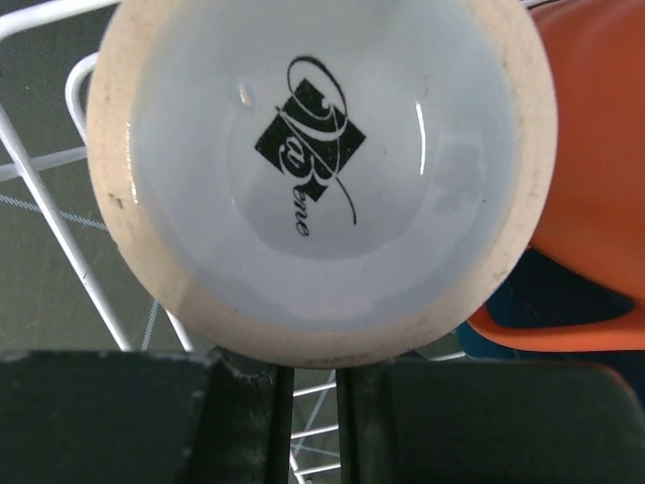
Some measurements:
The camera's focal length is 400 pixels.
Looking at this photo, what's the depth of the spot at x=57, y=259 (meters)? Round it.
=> ~0.19m
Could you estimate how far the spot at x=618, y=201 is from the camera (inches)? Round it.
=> ~3in
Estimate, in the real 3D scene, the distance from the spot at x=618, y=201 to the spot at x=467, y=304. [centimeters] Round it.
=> ~5cm
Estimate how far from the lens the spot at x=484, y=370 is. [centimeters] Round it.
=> ~3cm
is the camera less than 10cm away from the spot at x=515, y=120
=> yes
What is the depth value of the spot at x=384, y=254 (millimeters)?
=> ~67mm
